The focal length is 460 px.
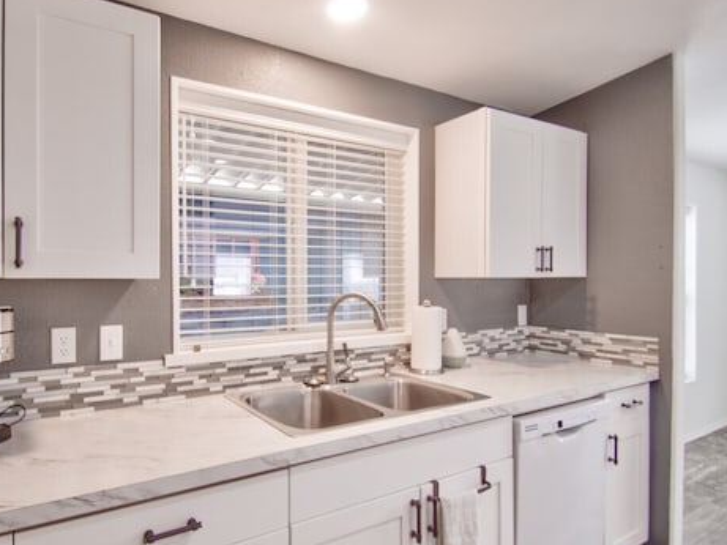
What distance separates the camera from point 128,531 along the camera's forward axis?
999mm

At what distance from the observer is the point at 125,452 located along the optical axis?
45.8 inches

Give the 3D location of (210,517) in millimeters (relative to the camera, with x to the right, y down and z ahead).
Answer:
(-377, 598, 1110)

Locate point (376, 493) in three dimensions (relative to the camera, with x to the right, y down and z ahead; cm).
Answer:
(3, 66, 142)

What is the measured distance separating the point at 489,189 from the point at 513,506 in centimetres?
135

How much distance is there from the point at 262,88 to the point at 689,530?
10.6 feet

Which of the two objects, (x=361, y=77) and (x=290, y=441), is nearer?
(x=290, y=441)

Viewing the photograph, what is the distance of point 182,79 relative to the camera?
1.70 metres

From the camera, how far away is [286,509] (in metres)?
1.24

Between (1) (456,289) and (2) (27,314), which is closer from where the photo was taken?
(2) (27,314)

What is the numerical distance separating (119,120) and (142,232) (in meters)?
0.34

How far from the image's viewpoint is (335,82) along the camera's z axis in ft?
7.07

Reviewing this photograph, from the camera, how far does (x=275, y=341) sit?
79.3 inches

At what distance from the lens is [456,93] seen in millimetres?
2626

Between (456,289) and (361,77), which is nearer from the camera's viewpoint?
(361,77)

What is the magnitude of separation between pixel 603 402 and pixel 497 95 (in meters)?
1.68

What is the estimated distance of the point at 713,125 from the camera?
11.4 ft

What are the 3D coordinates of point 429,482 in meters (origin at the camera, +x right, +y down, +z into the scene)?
(0.20, 0.68, 1.55)

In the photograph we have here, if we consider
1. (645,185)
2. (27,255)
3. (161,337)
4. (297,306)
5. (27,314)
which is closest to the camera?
(27,255)

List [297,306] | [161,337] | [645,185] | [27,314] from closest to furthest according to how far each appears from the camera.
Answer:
[27,314], [161,337], [297,306], [645,185]

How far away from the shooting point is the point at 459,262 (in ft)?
7.90

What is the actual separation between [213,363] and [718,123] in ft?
12.1

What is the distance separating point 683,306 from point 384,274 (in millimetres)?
1477
